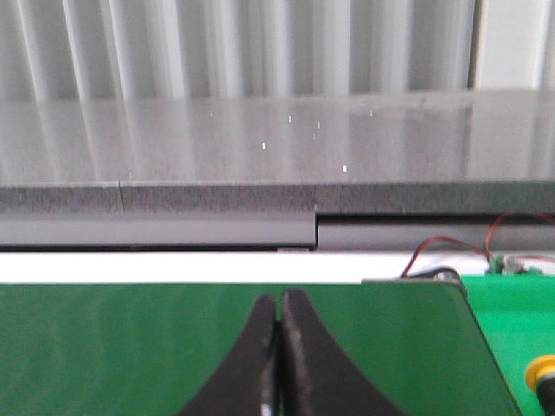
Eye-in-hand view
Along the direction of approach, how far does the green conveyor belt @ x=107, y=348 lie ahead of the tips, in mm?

178 mm.

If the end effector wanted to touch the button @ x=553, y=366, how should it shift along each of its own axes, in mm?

191 mm to the right, then 166 mm down, then 193 mm forward.

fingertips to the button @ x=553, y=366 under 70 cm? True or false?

True.

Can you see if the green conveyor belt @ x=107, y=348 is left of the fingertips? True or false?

True.

